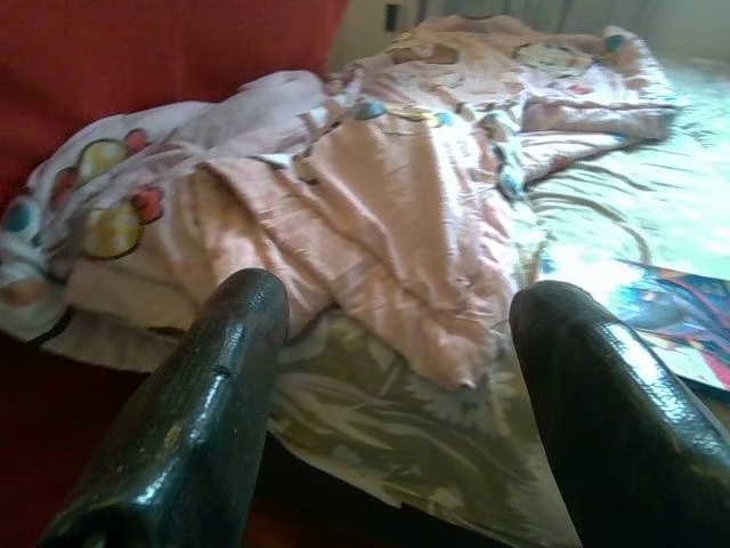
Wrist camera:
How far away from the viewer does the spot at pixel (422, 51) sit? Answer: The depth is 101.6 centimeters.
How far away from the viewer does the spot at pixel (368, 352) sit? Answer: The depth is 41.6 centimeters.
How far away from the viewer does the spot at pixel (35, 224) sit? Answer: The depth is 41.9 centimeters.
